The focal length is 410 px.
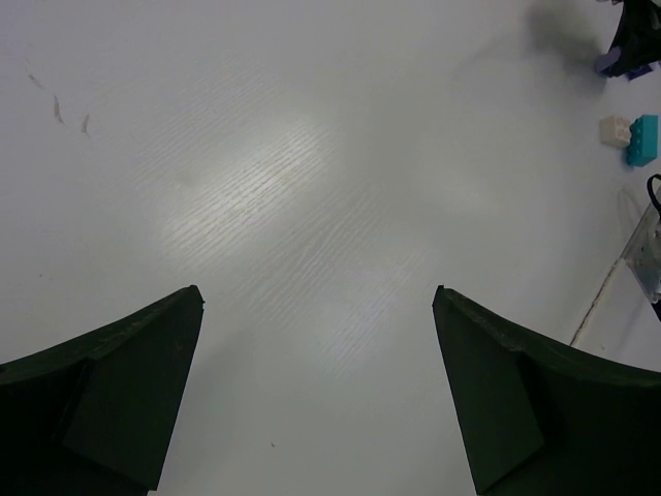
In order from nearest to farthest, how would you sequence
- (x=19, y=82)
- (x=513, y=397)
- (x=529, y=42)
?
(x=513, y=397)
(x=19, y=82)
(x=529, y=42)

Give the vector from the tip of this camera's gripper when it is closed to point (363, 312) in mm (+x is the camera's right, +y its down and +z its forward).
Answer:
(31, 36, 197)

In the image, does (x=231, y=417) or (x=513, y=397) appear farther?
(x=231, y=417)

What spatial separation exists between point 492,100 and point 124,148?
37.6 cm

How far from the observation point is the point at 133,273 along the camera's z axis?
26.9cm

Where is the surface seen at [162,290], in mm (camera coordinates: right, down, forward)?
(-117, 29, 276)

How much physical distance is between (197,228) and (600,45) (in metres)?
0.611

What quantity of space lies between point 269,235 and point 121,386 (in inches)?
8.83

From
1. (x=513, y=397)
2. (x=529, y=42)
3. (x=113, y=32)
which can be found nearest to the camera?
(x=513, y=397)

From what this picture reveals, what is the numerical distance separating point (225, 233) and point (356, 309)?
12.6 cm

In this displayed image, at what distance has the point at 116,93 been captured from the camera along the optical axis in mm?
275

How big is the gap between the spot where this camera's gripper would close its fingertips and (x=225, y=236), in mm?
169

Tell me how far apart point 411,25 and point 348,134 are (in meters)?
0.148

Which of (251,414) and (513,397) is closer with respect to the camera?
(513,397)

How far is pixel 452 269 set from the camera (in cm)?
39.8

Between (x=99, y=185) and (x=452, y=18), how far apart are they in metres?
0.389

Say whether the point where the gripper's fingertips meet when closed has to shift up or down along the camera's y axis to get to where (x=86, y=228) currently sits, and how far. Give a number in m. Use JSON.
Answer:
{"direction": "up", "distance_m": 0.031}

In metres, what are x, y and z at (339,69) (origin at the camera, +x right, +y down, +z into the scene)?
(0.004, -0.159, 0.359)

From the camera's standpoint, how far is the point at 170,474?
26.7cm

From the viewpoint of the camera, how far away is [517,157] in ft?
1.508

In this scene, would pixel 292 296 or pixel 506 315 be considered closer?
pixel 292 296

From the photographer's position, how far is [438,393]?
0.375 meters

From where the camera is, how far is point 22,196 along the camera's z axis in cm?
24.5

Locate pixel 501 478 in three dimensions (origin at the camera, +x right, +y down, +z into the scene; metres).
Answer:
(0.039, 0.054, 0.093)

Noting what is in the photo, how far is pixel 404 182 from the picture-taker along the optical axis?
14.96 inches

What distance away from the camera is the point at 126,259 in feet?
0.878

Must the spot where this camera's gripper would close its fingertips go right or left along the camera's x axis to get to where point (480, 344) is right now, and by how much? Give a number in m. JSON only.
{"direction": "right", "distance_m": 0.045}
